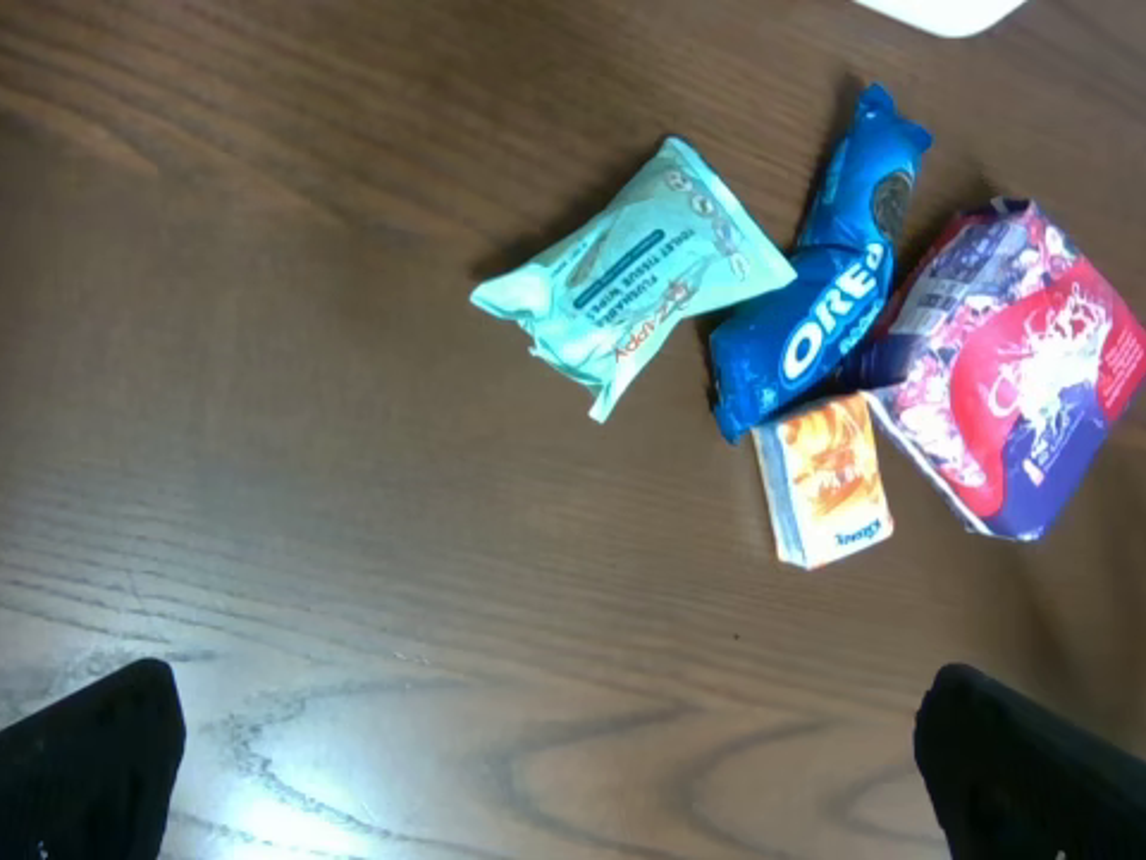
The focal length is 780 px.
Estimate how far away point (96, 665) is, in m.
0.30
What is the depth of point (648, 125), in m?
0.36
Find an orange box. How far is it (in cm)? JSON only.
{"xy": [829, 510], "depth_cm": 36.3}
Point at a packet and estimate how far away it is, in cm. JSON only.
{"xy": [669, 259], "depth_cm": 31.9}
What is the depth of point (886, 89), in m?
0.40
